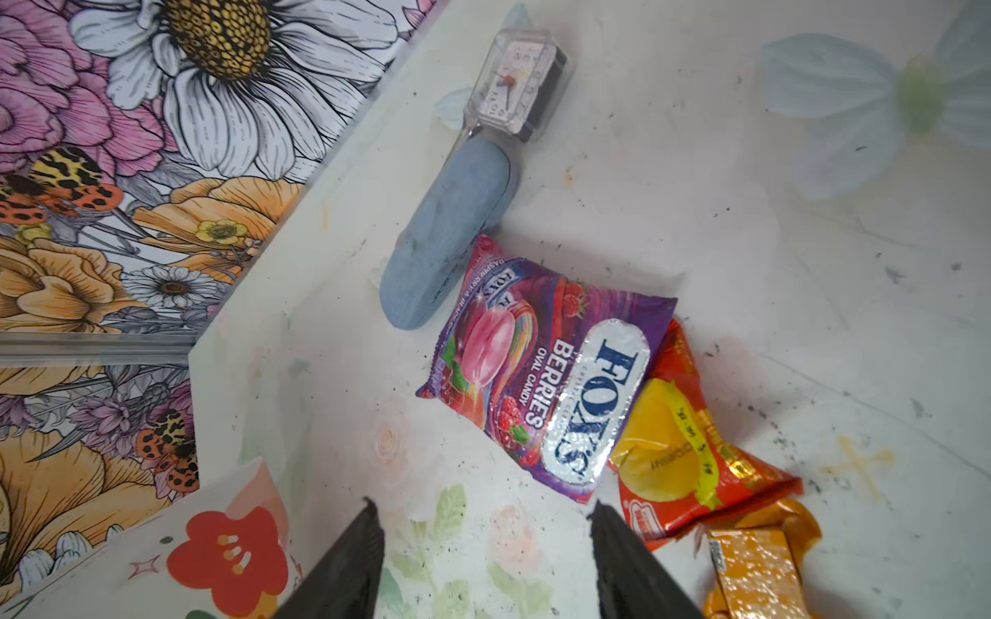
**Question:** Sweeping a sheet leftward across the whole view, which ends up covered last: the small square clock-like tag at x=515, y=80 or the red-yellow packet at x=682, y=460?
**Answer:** the small square clock-like tag

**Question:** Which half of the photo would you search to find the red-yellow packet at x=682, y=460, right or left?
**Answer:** right

